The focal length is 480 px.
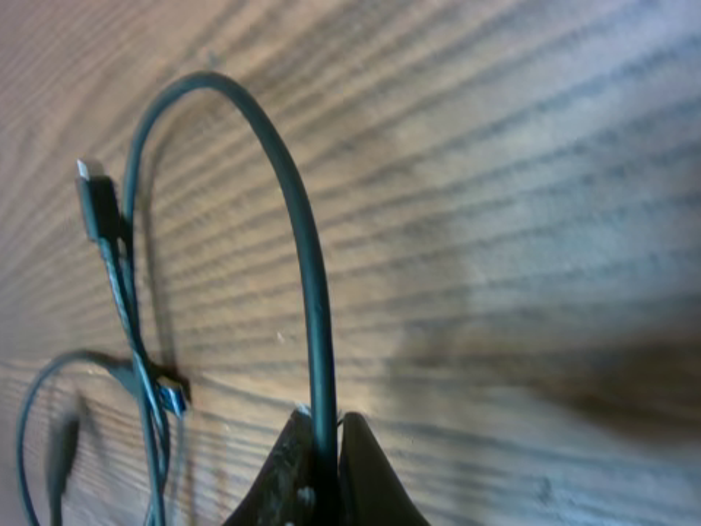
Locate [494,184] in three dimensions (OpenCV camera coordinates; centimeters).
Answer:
(3.0, -1.6, 9.9)

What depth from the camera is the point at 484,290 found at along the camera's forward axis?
0.10 meters

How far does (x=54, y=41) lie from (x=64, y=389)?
0.17 m

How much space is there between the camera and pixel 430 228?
109mm

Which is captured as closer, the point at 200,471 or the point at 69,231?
the point at 200,471

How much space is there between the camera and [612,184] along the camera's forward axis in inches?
3.41

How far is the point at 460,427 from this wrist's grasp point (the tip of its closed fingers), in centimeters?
3.3

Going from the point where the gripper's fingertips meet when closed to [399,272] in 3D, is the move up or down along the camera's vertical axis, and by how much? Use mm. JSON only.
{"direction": "up", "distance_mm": 32}

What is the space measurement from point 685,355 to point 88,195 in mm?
178

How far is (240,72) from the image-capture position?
0.451 feet

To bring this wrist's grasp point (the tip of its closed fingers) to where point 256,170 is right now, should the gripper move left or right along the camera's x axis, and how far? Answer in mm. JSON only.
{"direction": "left", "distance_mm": 25}

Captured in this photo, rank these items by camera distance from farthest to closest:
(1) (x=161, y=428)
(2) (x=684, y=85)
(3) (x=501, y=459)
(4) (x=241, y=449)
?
1. (1) (x=161, y=428)
2. (4) (x=241, y=449)
3. (3) (x=501, y=459)
4. (2) (x=684, y=85)

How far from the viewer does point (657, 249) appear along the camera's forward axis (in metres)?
0.08

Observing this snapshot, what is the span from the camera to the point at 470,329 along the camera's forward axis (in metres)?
0.11

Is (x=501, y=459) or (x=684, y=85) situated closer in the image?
(x=684, y=85)

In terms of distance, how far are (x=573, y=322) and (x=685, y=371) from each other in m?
0.02

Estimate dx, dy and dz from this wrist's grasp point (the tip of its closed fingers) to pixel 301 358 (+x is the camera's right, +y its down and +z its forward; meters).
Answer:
(-0.012, -0.006, 0.044)

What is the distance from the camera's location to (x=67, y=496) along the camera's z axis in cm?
26.2

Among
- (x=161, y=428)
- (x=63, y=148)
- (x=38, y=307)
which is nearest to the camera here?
(x=161, y=428)

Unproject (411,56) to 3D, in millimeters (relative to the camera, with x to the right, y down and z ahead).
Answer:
(14, -46, 106)

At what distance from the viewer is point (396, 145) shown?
0.11m

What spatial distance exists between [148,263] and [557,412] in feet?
0.49

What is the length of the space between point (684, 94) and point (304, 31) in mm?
86

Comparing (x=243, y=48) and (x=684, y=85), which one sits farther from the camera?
(x=243, y=48)

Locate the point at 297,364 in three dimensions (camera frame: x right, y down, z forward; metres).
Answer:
(-0.016, 0.030, 0.140)

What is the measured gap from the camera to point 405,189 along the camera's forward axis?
112 millimetres

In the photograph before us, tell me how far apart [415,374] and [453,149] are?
5.4 centimetres
